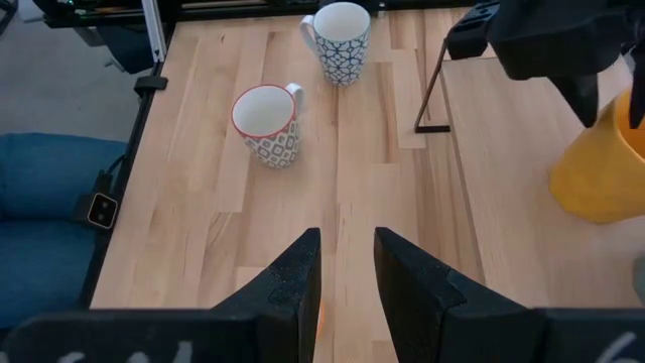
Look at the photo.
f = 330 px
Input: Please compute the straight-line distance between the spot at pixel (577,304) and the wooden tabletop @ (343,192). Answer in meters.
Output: About 0.293 meters, straight-line.
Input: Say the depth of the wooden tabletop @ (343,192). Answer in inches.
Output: Roughly 19.0 inches.
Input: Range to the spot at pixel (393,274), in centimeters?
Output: Around 8.5 centimeters.
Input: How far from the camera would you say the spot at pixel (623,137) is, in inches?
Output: Its depth is about 8.8 inches.
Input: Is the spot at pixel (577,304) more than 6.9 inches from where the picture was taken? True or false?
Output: true
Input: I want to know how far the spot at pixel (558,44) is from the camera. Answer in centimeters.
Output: The camera is 15.3 centimeters from the spot at pixel (558,44).
